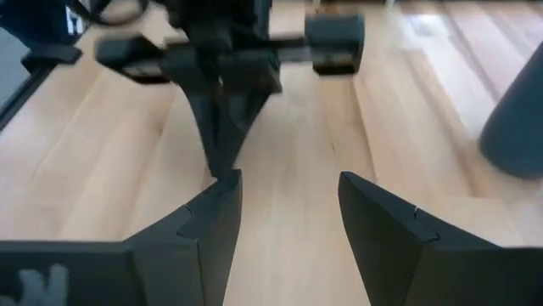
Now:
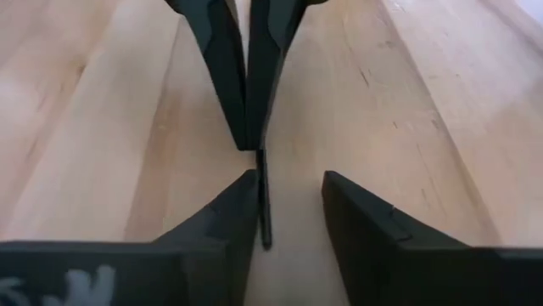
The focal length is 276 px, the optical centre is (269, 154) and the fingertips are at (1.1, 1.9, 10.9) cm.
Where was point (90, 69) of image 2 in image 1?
[165, 130]
